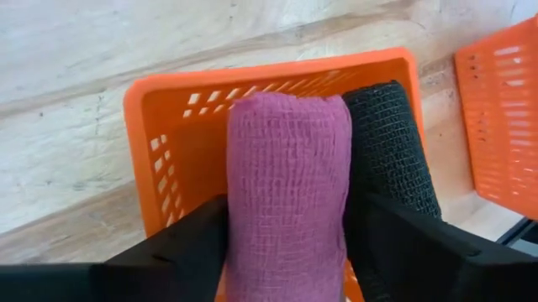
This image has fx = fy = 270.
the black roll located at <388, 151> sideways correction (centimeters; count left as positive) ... -4
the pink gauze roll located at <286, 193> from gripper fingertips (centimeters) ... 3
